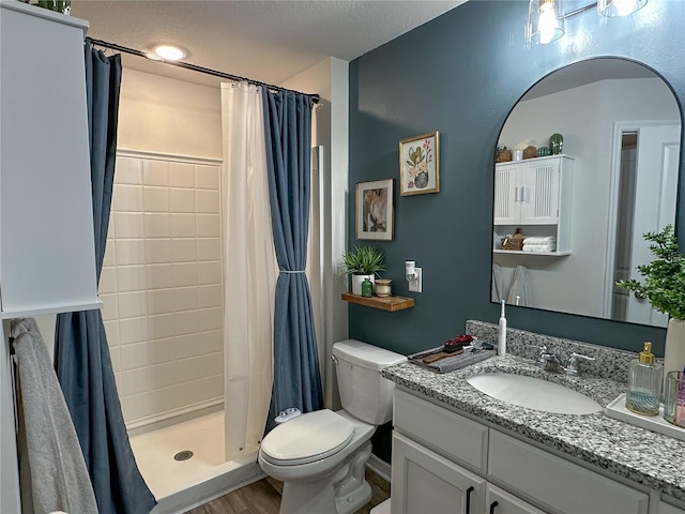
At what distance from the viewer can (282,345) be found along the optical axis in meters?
2.08

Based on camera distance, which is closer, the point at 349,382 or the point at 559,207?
the point at 559,207

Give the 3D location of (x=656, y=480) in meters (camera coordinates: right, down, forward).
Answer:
(0.65, 0.46, 0.80)

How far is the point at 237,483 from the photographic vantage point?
6.87ft

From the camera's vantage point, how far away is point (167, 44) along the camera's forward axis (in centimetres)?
205

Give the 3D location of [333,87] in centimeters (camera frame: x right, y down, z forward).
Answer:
(-5, -99, 225)

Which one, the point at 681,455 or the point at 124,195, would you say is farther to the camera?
the point at 124,195

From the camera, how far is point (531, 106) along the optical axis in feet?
4.87

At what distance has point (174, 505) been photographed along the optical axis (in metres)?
1.90

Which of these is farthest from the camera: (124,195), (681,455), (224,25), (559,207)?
(124,195)

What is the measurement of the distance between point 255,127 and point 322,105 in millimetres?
480

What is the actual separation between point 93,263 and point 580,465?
1277 mm

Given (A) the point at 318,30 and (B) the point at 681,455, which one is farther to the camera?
(A) the point at 318,30

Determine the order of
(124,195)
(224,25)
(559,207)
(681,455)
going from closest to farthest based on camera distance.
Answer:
1. (681,455)
2. (559,207)
3. (224,25)
4. (124,195)

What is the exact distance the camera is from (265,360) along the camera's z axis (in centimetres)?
218

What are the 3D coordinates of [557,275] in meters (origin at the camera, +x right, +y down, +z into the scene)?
(0.81, 0.07, 1.45)

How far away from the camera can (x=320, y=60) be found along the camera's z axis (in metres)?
2.26

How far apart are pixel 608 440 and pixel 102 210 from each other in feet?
6.18

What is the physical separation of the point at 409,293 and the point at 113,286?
1861 mm

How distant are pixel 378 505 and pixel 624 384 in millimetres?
1159

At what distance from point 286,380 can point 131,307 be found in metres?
1.22

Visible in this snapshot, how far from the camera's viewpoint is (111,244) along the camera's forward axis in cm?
243

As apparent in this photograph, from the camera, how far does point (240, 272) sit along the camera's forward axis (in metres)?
2.07
